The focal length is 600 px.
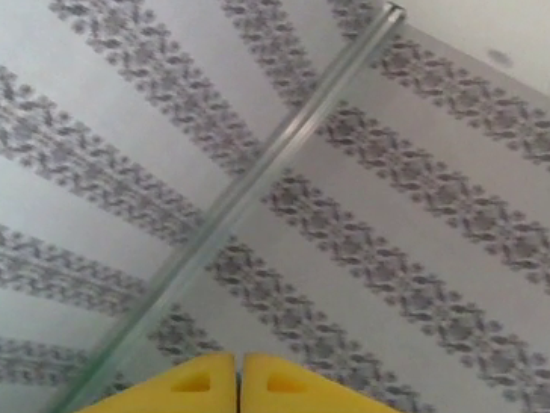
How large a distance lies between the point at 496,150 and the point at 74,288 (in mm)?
594

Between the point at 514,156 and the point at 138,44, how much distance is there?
1.720ft

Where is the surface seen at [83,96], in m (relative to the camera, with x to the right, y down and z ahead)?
(-0.192, -0.111, 0.581)

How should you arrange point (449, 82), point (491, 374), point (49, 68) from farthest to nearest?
point (449, 82) > point (491, 374) > point (49, 68)

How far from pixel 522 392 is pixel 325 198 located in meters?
0.351

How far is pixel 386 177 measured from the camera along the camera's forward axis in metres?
0.866

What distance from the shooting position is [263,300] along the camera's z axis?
871 mm

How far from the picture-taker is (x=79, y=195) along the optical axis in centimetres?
66.4

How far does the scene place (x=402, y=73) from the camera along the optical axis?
900mm

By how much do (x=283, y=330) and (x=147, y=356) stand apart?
215mm

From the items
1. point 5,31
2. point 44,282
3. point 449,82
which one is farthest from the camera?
point 449,82

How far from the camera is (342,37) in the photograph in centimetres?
89.1

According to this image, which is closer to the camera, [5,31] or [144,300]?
[5,31]

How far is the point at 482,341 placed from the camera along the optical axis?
77.6cm

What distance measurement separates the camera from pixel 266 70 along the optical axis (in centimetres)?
79.5

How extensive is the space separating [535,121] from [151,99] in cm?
51.9

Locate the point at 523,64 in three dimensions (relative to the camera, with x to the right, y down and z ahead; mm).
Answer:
(1213, -697, 2946)

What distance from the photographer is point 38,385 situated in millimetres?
835

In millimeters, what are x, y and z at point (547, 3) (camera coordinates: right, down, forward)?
(1113, -828, 2446)

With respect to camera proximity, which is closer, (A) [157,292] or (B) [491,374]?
(B) [491,374]

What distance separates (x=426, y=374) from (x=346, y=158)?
316 mm

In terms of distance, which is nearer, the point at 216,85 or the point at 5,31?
the point at 5,31

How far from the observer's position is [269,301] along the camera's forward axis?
868 mm
